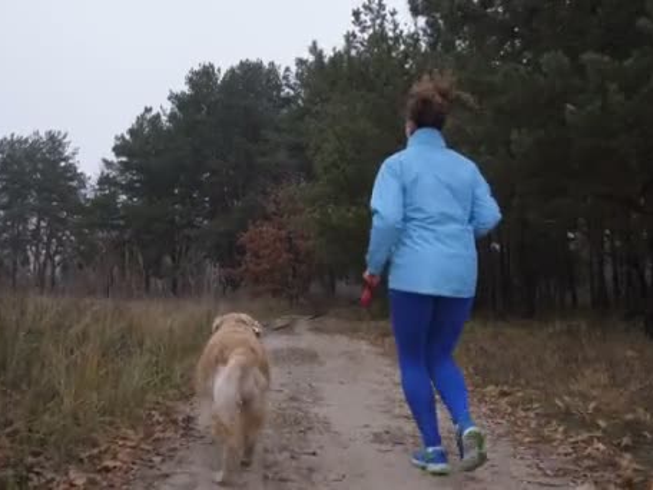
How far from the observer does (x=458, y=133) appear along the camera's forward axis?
1221 centimetres

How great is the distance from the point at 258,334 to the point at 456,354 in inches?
248

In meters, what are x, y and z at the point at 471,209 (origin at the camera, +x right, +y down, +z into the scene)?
(0.82, -0.20, 4.02)

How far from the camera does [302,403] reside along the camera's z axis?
21.7ft

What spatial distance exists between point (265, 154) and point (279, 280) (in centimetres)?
720

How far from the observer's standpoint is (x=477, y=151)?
37.0 ft

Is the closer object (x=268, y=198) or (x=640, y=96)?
(x=640, y=96)

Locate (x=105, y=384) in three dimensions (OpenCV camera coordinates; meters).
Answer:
(-1.73, 1.09, 5.48)

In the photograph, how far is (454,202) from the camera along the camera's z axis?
12.8 ft

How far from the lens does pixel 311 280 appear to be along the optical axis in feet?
105

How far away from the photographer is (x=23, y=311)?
6104 millimetres

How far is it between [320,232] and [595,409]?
54.2 feet

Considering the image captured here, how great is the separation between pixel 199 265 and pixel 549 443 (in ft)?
26.7

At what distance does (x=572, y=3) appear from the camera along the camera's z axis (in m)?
10.6

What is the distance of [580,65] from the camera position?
9.97m

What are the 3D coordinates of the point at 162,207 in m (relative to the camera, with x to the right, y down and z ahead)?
(-8.30, -1.92, 35.50)

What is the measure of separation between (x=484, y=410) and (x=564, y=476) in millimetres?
2461

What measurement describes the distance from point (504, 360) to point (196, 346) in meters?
3.99

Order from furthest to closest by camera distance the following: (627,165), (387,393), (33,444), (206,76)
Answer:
(206,76)
(627,165)
(387,393)
(33,444)

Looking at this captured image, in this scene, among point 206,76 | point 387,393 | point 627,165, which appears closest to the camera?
point 387,393

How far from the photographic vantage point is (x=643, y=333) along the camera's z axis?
11365 mm

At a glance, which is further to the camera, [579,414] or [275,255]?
[275,255]

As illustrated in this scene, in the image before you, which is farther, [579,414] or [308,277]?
[308,277]
